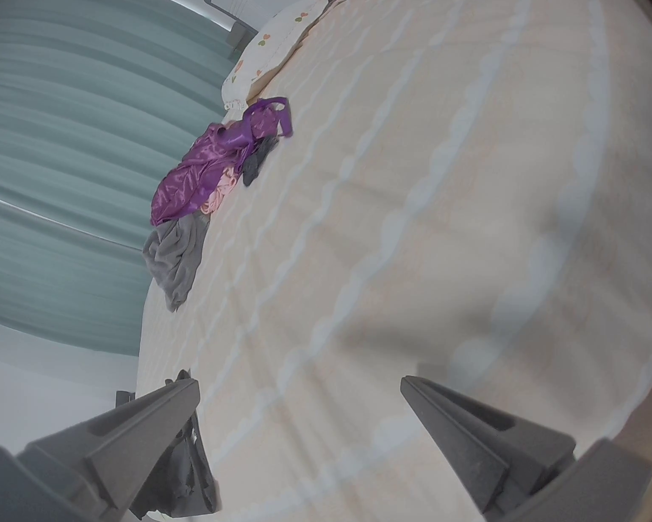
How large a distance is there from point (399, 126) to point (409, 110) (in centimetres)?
1.7

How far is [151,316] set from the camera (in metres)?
0.84

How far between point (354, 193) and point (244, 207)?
0.691 ft

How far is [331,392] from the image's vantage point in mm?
124

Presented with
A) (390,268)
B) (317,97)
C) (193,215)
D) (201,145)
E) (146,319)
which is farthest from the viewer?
(146,319)

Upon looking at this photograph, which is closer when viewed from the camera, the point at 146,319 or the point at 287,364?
the point at 287,364

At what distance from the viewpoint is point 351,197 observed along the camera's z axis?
0.17 meters

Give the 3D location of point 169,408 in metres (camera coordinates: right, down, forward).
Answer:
(-0.054, 0.052, 0.055)

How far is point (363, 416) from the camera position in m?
0.11

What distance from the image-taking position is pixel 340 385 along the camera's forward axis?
0.402ft

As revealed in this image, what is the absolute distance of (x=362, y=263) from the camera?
0.465 feet

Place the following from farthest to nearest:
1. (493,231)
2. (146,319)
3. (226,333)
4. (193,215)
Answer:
(146,319) → (193,215) → (226,333) → (493,231)

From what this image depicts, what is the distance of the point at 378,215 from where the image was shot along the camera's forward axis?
14.4cm

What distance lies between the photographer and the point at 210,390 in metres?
0.23

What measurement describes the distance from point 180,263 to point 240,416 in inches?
13.45

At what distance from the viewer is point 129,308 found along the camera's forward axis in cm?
157.5

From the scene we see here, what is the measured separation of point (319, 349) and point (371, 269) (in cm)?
6.3

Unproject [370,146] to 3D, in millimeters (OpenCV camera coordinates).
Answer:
(37, -93, 169)

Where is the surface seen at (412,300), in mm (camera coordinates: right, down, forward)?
(46, 20, 113)

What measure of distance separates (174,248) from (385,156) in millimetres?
432

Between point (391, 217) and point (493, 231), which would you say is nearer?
point (493, 231)

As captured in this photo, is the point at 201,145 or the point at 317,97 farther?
the point at 201,145

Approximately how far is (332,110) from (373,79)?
2.24 inches
